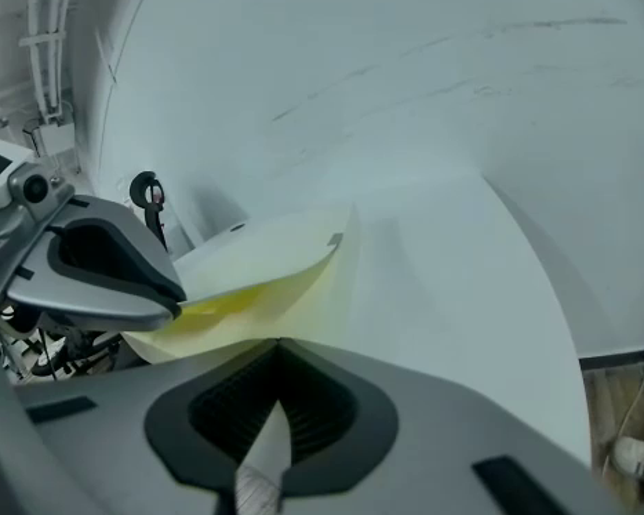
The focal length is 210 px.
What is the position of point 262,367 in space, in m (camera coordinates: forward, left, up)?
(0.094, 0.028, -0.055)

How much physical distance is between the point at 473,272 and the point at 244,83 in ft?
2.58

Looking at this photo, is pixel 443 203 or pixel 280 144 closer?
pixel 443 203

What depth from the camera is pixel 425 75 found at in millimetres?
355

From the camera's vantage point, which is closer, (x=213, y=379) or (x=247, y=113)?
(x=213, y=379)

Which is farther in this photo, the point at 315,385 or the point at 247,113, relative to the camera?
the point at 247,113

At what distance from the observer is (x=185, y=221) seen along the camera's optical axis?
1.22 meters

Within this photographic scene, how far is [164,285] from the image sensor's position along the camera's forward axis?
0.10m

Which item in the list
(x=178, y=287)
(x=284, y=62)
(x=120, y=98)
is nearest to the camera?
(x=178, y=287)

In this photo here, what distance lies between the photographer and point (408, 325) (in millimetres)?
191

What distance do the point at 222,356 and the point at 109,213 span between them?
0.436 feet

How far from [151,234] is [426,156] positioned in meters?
0.56

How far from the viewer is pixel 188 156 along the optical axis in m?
0.85

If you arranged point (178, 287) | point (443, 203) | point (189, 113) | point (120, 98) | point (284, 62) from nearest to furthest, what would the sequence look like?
point (178, 287) < point (443, 203) < point (284, 62) < point (189, 113) < point (120, 98)

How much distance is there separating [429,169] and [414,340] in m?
0.46

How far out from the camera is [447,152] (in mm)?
435

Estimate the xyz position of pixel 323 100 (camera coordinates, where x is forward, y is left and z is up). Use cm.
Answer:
(48.0, -1.7, 42.3)

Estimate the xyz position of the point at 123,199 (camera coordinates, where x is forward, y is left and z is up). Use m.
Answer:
(1.008, 1.350, 0.385)

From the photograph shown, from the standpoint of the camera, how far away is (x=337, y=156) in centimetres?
56.0

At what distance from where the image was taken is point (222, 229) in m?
1.04

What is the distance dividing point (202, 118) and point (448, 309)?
1.02 metres

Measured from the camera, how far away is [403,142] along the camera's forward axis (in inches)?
18.39

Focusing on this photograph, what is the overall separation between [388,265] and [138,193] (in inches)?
38.63
